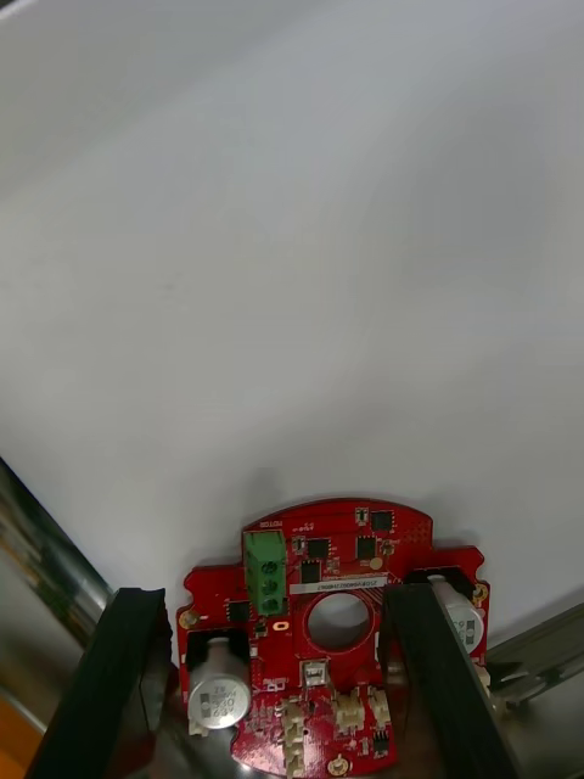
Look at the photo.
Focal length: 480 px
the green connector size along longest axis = 2 centimetres.
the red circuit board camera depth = 14 centimetres.
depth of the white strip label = 14 centimetres.
